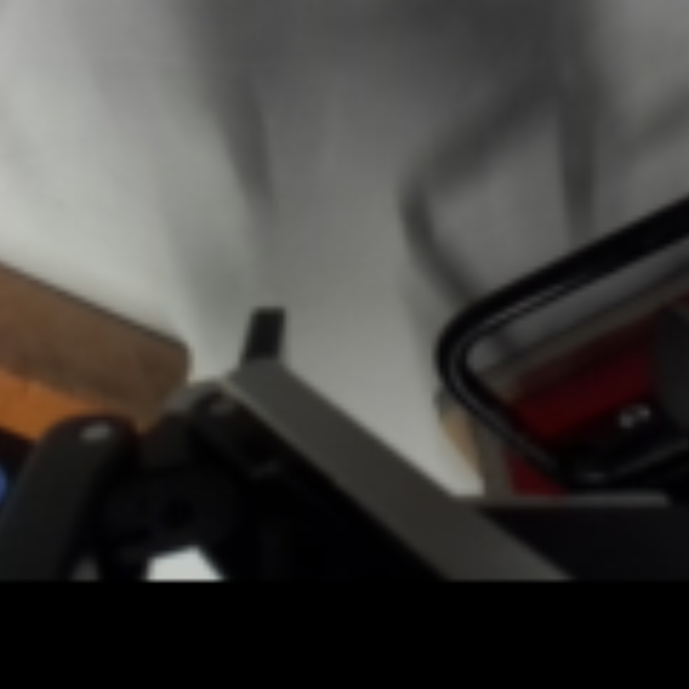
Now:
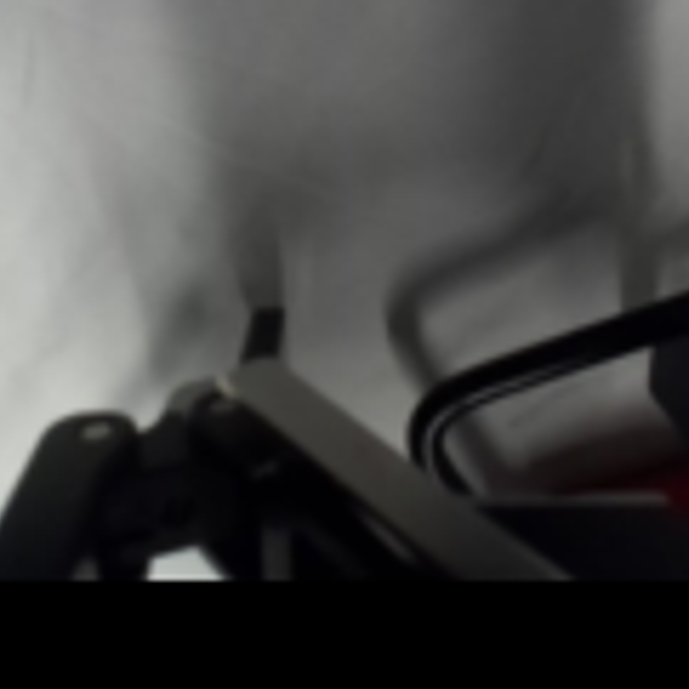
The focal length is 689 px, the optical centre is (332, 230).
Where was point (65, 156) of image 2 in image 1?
out of view
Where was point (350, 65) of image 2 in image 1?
out of view
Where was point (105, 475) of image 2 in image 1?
on the gripper
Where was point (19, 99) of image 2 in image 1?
out of view
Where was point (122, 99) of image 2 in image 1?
out of view
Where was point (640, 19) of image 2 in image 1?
out of view
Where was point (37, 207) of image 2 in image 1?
out of view
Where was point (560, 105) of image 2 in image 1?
out of view
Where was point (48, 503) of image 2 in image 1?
on the gripper
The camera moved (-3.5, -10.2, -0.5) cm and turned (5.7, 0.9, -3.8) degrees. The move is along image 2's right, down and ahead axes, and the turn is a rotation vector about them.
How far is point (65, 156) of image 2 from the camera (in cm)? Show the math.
Match in image 1: out of view, so can't triangulate
Depth ≈ 15.8 cm
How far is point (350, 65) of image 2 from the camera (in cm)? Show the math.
Match in image 1: out of view, so can't triangulate
Depth ≈ 15.1 cm
